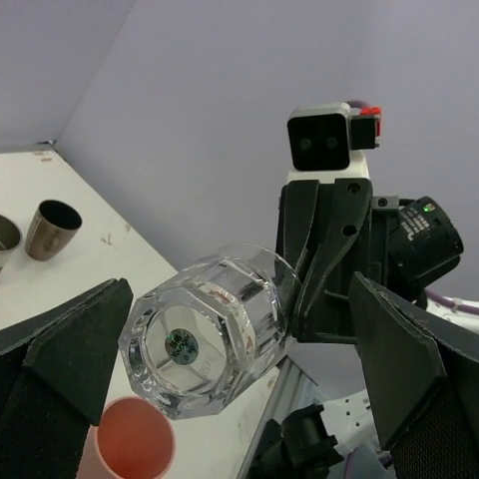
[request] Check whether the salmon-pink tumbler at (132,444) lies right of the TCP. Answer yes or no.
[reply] no
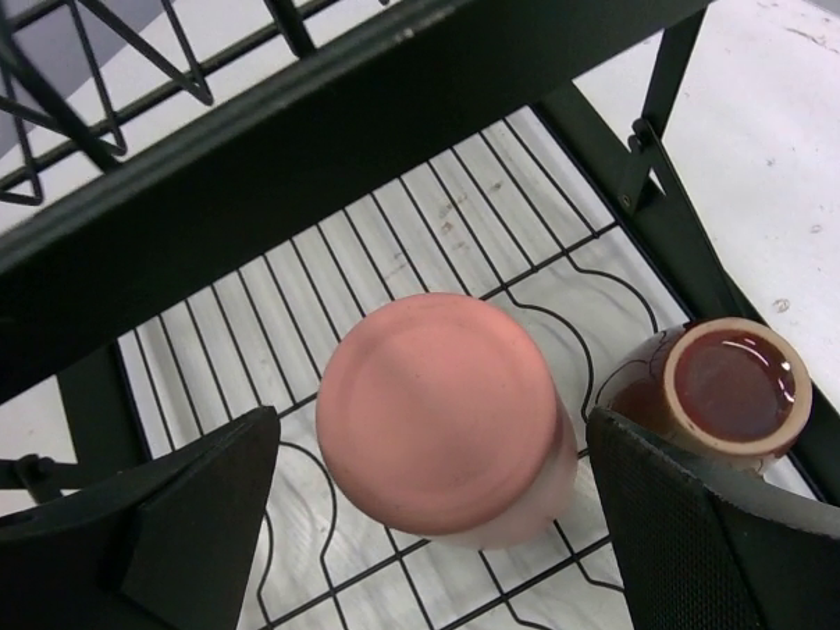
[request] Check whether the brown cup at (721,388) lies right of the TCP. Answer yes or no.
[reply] yes
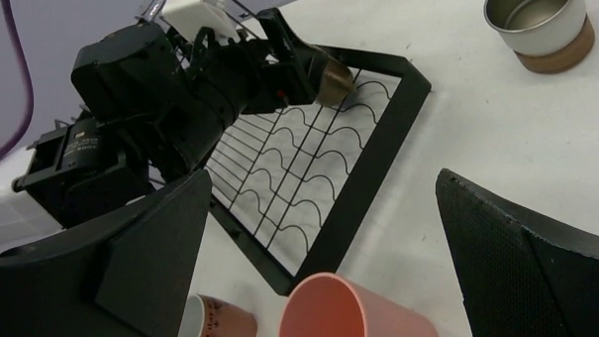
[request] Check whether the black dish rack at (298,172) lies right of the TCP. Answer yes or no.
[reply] no
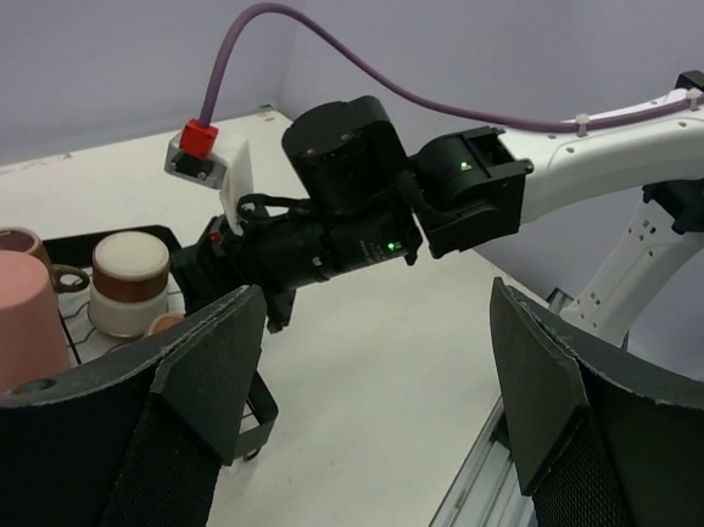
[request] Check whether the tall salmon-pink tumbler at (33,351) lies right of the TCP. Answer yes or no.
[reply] no
